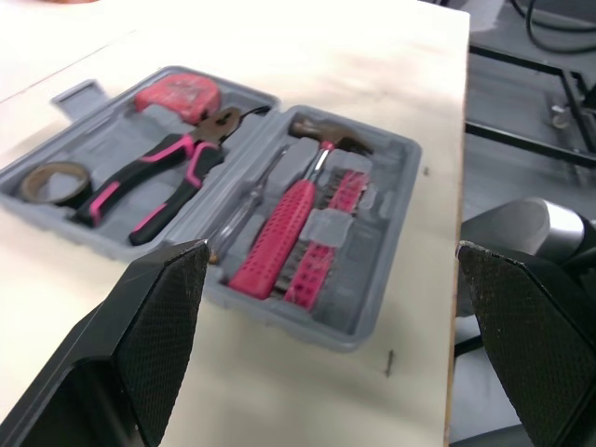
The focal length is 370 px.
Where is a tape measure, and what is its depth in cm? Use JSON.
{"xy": [176, 93], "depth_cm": 31.0}
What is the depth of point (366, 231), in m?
0.24
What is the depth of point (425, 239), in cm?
25.8
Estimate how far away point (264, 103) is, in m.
0.33
